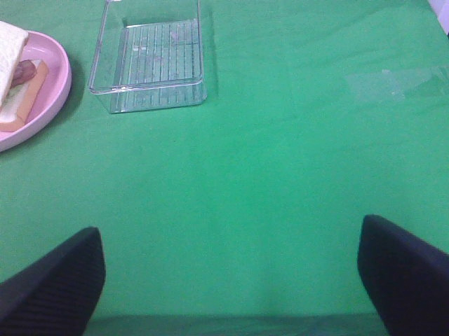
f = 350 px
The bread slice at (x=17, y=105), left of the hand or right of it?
It's left for the bread slice at (x=17, y=105).

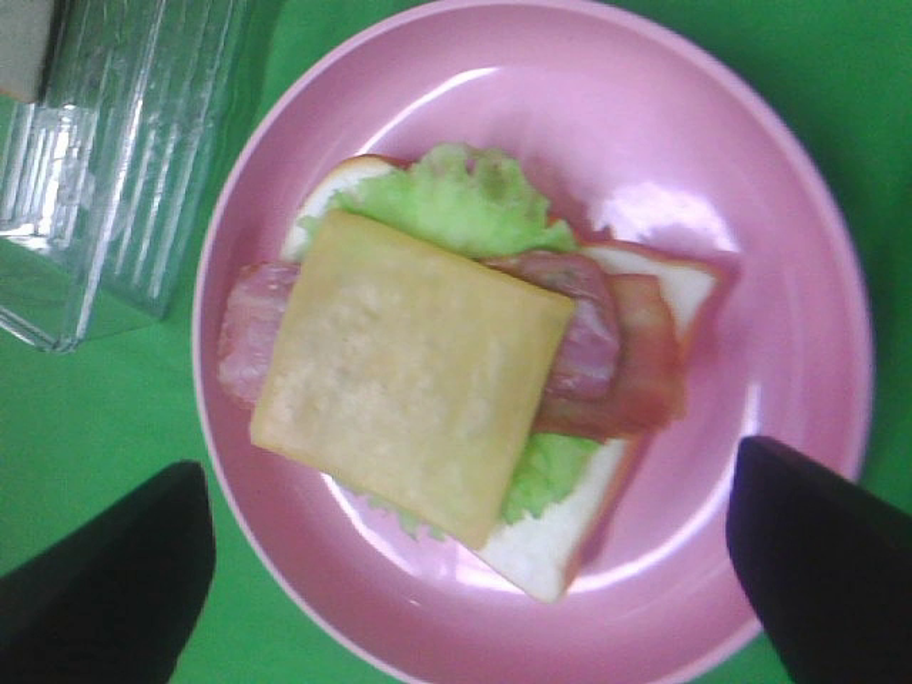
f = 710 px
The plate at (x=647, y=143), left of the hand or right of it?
It's right for the plate at (x=647, y=143).

